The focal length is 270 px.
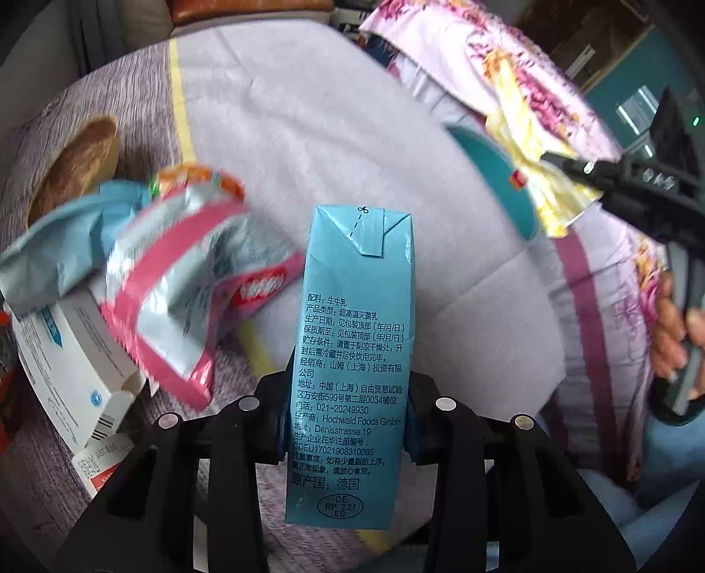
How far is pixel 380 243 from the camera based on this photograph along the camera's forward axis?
0.09 m

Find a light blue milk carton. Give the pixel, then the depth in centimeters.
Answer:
(355, 335), 8.6 centimeters

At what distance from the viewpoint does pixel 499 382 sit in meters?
0.17

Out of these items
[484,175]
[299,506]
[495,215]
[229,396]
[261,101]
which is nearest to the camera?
[299,506]

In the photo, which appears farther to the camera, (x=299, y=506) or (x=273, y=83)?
(x=273, y=83)

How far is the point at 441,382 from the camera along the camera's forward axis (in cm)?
15.9

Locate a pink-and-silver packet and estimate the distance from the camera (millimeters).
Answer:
[176,282], 86 millimeters

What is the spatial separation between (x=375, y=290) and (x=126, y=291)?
0.314 ft

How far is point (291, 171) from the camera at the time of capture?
0.576ft

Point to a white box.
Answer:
(71,366)

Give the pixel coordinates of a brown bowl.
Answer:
(75, 168)

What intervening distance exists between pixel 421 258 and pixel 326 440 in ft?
0.46

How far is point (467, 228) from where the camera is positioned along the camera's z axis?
8.08 inches

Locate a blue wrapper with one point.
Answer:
(57,247)

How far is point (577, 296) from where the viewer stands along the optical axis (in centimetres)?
40.2

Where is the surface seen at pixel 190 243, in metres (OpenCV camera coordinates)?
(-0.062, -0.017, 0.095)

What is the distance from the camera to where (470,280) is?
19.0cm

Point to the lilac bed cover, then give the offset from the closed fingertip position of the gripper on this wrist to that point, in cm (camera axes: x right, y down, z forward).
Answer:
[317, 132], offset (-2.2, -15.9, 6.3)

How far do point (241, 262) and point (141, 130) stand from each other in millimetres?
180

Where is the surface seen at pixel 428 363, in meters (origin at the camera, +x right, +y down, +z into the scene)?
(0.053, 0.048, 0.160)

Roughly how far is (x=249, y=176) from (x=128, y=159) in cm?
10.9

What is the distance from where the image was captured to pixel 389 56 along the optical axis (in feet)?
1.83

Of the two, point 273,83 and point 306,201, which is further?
point 273,83
